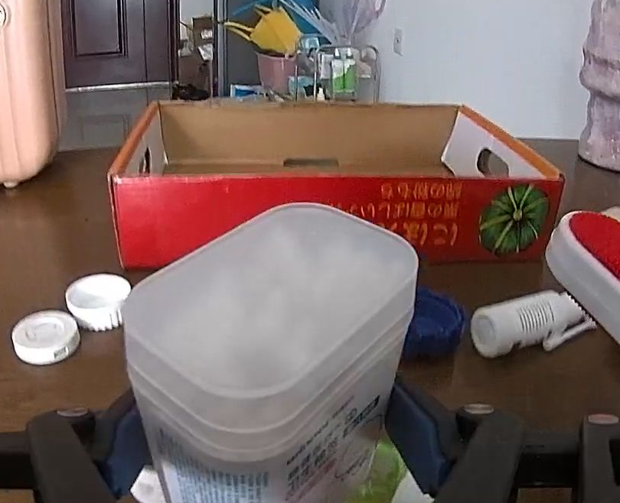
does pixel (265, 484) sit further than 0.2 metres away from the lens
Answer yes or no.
No
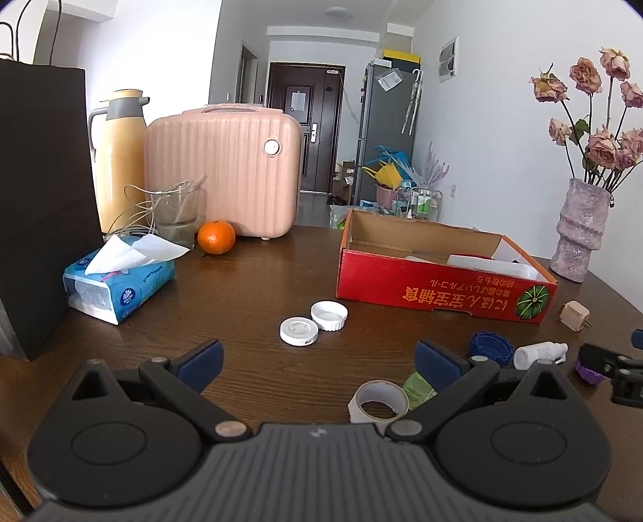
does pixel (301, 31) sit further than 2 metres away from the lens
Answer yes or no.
Yes
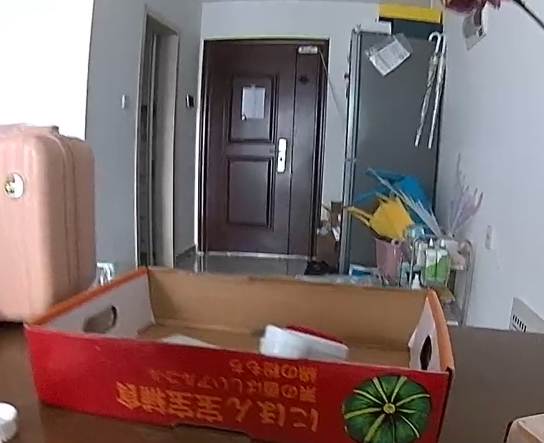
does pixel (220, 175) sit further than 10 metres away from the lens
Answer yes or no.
No
